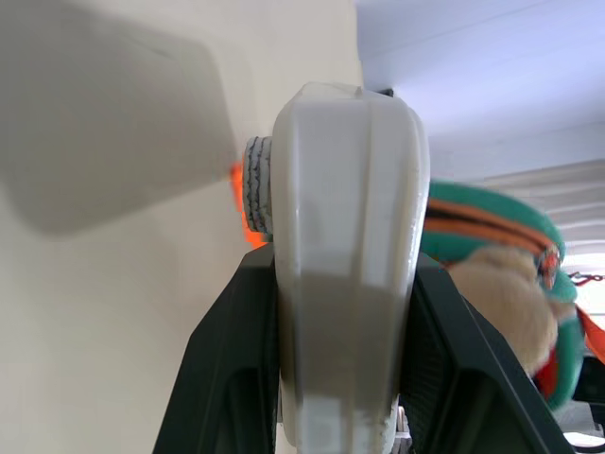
Let me know the depth of the spot at pixel column 275, row 223. Roughly is fine. Answer in a sentence.
The camera's distance to the spot at pixel column 275, row 223 comes out to 7 centimeters.
Could you work out the distance between the spot at pixel column 310, row 344 and the spot at pixel column 275, row 223? Roughly is fine. Answer in a sentence.
The real-world distance between the spot at pixel column 310, row 344 and the spot at pixel column 275, row 223 is approximately 2 centimeters.
Length of the straight line joining the spot at pixel column 371, row 149 and the spot at pixel column 443, row 281? Roughly is fine. Answer in a sentence.
A string stretched from the spot at pixel column 371, row 149 to the spot at pixel column 443, row 281 would measure 3 centimeters.
